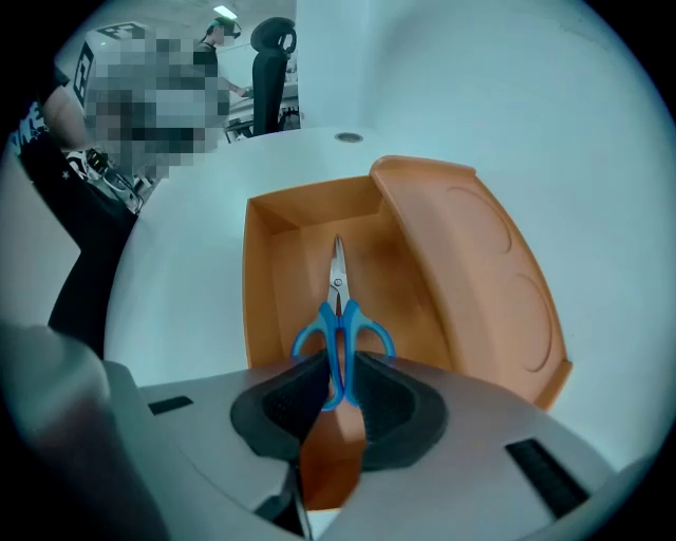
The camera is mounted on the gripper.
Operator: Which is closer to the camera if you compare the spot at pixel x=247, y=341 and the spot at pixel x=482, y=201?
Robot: The spot at pixel x=247, y=341.
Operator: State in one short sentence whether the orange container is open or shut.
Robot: The orange container is open.
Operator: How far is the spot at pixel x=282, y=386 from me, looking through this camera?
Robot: ~2.4 inches.
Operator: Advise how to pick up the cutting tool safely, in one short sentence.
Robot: Grip it by its blue handles and keep the pointed blades closed and away from people.
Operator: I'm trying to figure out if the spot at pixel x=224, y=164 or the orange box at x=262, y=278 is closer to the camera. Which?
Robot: The orange box at x=262, y=278.
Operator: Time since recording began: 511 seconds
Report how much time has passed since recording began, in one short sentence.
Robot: 511 seconds have passed since recording began.
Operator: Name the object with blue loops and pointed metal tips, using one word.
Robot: Scissors
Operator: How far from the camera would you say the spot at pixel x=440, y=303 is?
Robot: ~3.9 inches.
